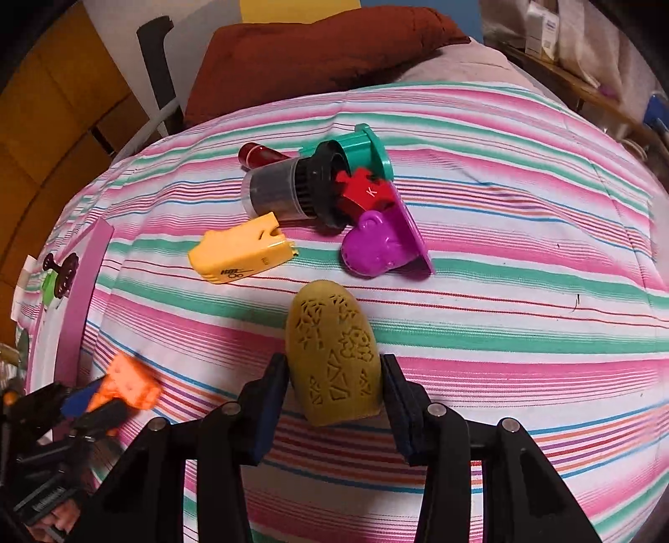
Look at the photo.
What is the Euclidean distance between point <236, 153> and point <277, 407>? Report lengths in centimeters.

26.3

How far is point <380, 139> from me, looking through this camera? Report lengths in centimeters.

20.8

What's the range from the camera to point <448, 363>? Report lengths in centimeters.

12.0

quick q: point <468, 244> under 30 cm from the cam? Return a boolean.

true

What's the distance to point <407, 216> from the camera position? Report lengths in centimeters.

11.2

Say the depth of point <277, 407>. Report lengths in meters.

0.090

